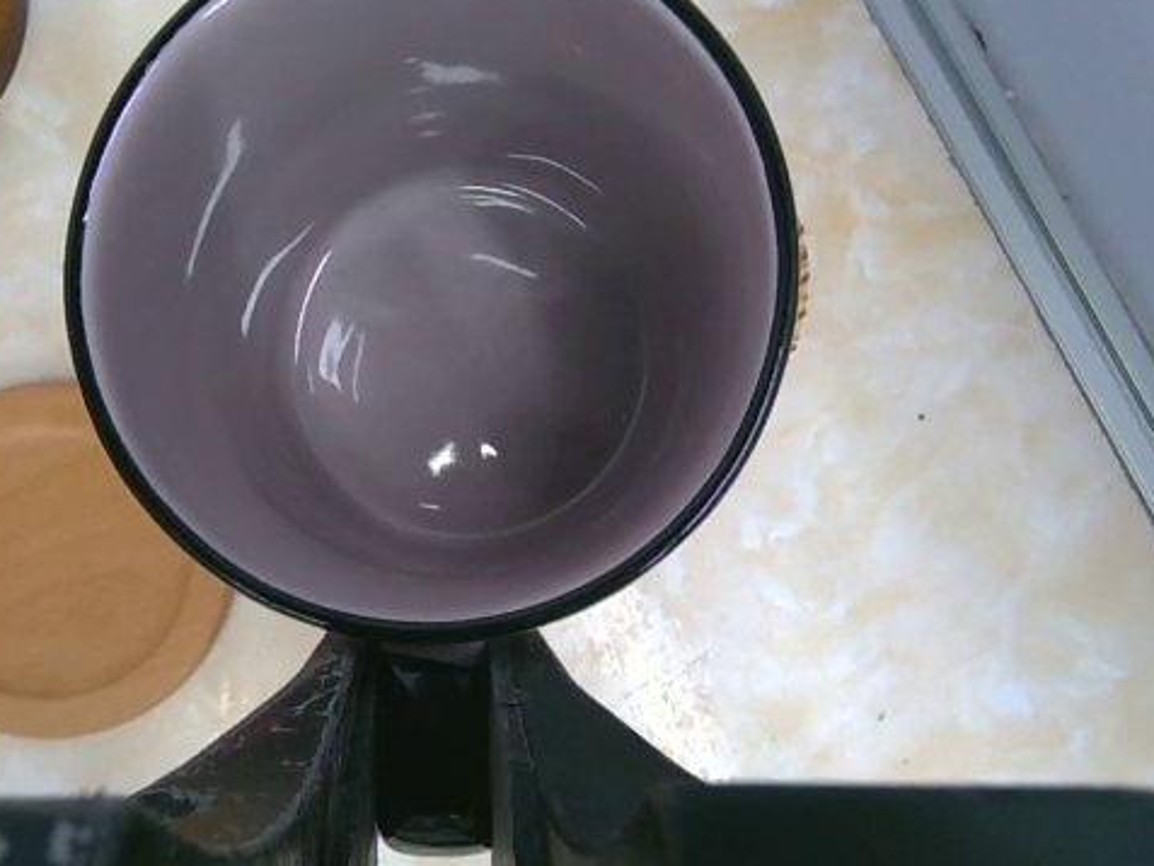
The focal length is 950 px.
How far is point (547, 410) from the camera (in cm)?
15.8
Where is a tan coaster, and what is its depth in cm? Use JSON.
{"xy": [37, 601], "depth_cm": 23.8}
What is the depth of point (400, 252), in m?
0.155
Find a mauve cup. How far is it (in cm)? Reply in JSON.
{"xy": [434, 243], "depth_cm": 15.5}
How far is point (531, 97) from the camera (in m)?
0.137
